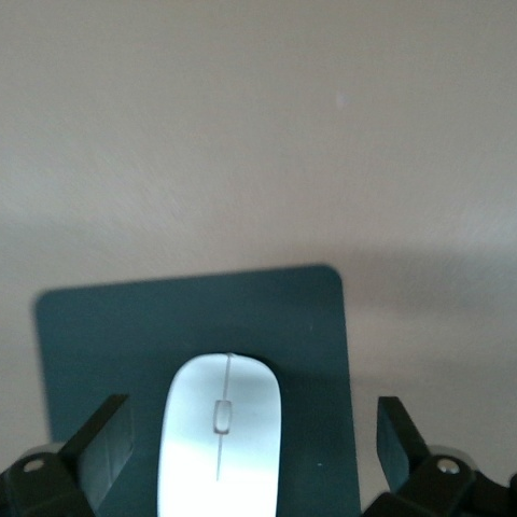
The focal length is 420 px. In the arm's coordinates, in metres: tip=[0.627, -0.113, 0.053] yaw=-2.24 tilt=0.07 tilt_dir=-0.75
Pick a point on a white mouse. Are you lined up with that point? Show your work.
White mouse: at (219, 431)
Spot straight below the gripper: (258, 395)
Error right in the picture ≈ -0.018 m
Error up in the picture ≈ -0.016 m
Picture right, in the arm's axes = (cos(yaw), sin(yaw)) = (cos(-2.24), sin(-2.24)) = (-0.620, -0.784)
Picture up, in the arm's axes = (-sin(yaw), cos(yaw)) = (0.784, -0.620)
Move = error right × picture right + error up × picture up = -0.018 × (-0.620, -0.784) + (-0.016) × (0.784, -0.620) = (-0.001, 0.024) m
Target = tip + move = (0.627, -0.113) + (-0.001, 0.024) = (0.626, -0.089) m
Distance to move = √((-0.001)² + 0.024²) = 0.024 m
Lined up (within 0.02 m)? 0.024 ≥ 0.02, so no
